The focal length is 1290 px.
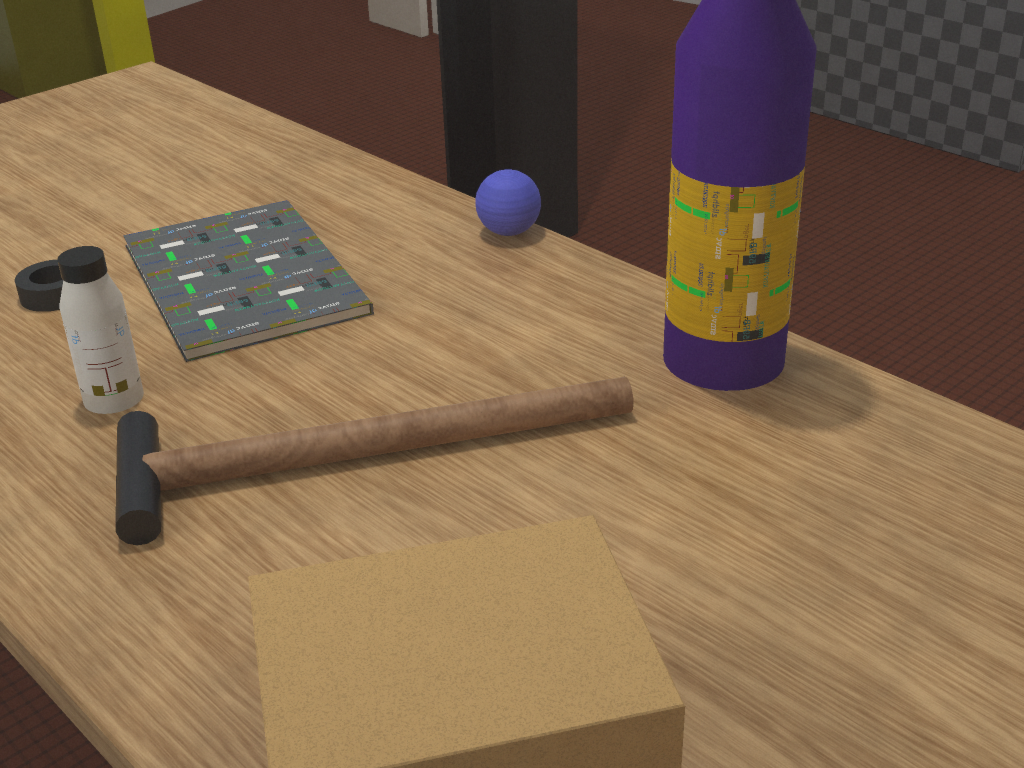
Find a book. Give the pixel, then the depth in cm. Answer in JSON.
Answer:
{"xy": [243, 279], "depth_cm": 104.3}

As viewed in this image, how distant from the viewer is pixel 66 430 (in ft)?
2.91

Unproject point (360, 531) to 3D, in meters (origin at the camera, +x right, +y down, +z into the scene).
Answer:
(-0.092, 0.090, 0.785)

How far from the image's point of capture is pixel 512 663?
22.63 inches

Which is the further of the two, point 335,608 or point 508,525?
point 508,525

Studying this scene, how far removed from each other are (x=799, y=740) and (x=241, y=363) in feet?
1.66

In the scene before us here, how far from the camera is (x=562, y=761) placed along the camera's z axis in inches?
21.71

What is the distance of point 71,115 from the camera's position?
1399mm

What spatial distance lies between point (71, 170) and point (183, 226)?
0.21 m

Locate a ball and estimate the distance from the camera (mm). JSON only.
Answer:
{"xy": [508, 202], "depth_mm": 1082}

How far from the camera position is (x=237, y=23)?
4.25 meters

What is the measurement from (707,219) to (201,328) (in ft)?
1.29

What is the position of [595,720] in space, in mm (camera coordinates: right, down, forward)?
(35, 143, 545)

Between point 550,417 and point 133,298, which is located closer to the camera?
point 550,417

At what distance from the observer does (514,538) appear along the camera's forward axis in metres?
0.65

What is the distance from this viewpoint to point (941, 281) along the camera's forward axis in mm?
2628

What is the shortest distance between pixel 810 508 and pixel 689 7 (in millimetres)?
3727

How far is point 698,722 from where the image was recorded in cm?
64.9

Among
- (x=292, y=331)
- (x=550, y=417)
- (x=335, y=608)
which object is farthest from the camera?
(x=292, y=331)
